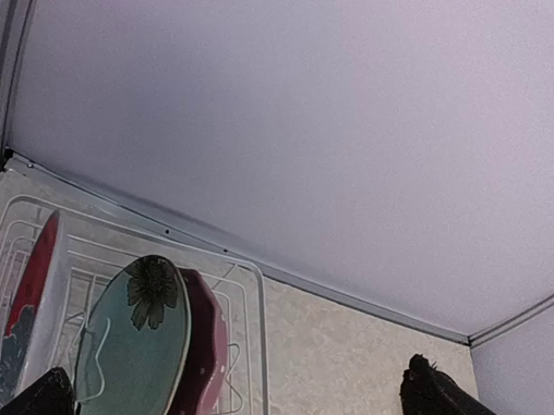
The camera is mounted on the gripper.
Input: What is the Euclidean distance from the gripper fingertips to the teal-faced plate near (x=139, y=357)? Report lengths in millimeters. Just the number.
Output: 260
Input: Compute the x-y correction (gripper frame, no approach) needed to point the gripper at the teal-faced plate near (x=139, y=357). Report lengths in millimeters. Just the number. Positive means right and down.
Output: -84, 183
